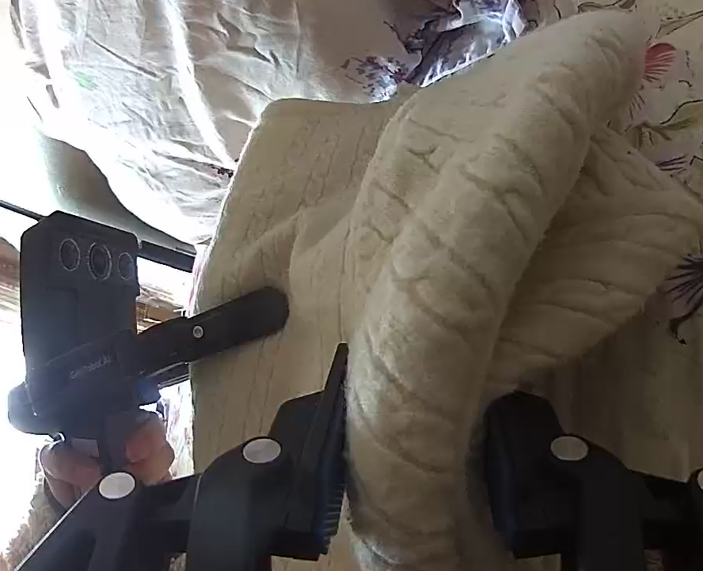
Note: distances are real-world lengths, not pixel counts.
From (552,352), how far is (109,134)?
401mm

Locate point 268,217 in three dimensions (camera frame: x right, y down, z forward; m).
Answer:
(-0.032, -0.026, 0.186)

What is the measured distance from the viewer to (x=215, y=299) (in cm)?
18.4

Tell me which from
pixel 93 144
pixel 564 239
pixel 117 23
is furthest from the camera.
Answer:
pixel 93 144

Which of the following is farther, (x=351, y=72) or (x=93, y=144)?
(x=93, y=144)

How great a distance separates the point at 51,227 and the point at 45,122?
0.420 m

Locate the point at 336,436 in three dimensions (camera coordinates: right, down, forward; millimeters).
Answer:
(-3, 29, 91)

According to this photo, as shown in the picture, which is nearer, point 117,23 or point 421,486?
point 421,486

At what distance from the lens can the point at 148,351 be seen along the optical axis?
0.574 ft

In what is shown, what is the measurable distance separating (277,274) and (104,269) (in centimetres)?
10.2

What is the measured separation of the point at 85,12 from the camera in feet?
0.813

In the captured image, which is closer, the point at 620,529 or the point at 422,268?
the point at 620,529

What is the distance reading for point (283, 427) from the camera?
93mm

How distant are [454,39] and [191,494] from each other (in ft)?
0.802

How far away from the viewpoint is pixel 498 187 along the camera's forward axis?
0.263 feet

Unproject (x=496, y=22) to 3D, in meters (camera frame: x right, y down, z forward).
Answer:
(0.069, -0.128, 0.205)

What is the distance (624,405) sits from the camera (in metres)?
0.127

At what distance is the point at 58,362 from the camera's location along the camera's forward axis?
0.167 metres

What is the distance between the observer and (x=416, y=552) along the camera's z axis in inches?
3.27

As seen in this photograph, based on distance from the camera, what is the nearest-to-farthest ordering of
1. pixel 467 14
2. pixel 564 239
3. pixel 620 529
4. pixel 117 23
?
1. pixel 620 529
2. pixel 564 239
3. pixel 467 14
4. pixel 117 23

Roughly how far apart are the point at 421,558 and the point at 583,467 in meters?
0.035

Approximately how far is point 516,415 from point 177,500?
0.066m

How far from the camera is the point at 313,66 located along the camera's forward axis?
0.832 ft
